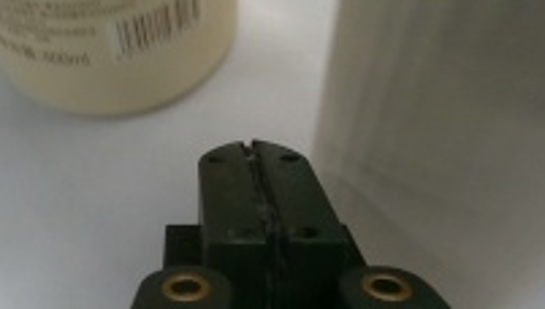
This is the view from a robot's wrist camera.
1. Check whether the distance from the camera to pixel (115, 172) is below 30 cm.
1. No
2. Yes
2. Yes
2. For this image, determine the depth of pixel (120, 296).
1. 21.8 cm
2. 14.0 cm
2. 14.0 cm
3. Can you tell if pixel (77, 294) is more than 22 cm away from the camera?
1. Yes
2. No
2. No
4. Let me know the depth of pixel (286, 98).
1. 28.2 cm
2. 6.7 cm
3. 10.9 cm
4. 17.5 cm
4. 17.5 cm
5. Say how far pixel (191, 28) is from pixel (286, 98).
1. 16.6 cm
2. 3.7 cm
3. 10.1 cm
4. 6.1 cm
2. 3.7 cm
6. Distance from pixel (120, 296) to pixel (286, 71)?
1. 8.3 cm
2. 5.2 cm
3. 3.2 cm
1. 8.3 cm
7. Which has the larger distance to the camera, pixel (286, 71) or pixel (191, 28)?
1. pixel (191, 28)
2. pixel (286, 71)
2. pixel (286, 71)
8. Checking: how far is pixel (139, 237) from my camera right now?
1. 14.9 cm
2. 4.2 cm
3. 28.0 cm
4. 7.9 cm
1. 14.9 cm
